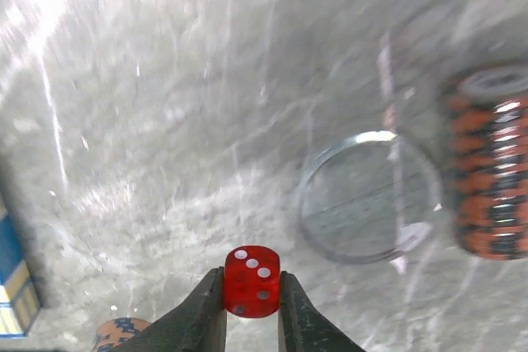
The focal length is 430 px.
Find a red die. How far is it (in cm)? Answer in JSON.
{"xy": [252, 262], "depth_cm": 13.6}
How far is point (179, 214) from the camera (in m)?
0.196
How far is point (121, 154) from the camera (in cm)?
17.9
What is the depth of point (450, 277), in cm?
22.4
